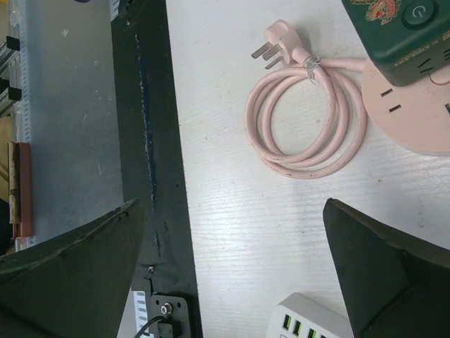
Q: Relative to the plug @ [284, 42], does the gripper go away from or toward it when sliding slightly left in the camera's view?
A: away from
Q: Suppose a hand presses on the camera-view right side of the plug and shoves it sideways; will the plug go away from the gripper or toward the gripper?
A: toward the gripper
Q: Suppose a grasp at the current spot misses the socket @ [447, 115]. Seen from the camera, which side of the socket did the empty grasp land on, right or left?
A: left
